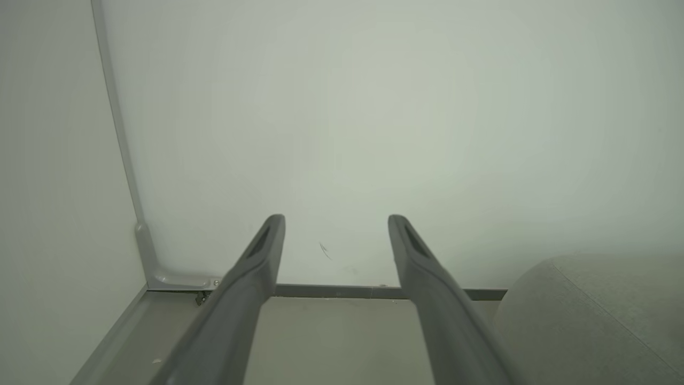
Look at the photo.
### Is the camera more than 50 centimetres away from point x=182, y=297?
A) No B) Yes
B

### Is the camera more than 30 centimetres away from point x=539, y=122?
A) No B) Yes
B

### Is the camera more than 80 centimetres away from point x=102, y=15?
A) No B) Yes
A

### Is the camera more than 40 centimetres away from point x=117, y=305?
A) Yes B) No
A

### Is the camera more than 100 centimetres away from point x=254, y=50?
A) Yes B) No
B

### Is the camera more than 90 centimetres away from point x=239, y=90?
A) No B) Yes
A

